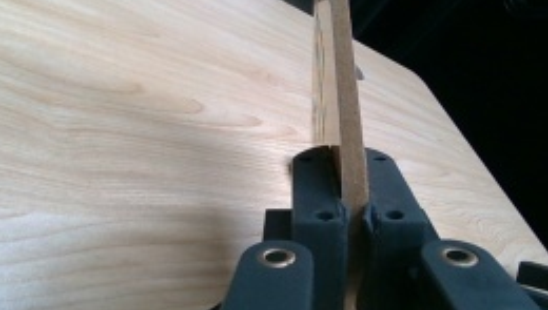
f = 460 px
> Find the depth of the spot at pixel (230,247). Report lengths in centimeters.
23.2 centimeters.
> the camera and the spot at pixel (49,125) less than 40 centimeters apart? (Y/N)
Y.
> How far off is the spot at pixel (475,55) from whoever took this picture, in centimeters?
136.4 centimeters.
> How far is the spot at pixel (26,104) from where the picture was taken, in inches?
8.2 inches.
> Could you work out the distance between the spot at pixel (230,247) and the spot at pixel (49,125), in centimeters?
10.2 centimeters.
